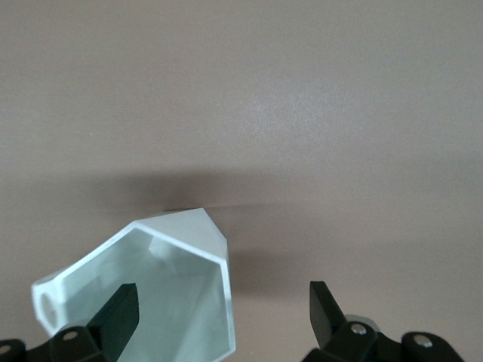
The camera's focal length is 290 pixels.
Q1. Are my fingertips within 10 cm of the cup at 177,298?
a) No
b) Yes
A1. b) Yes

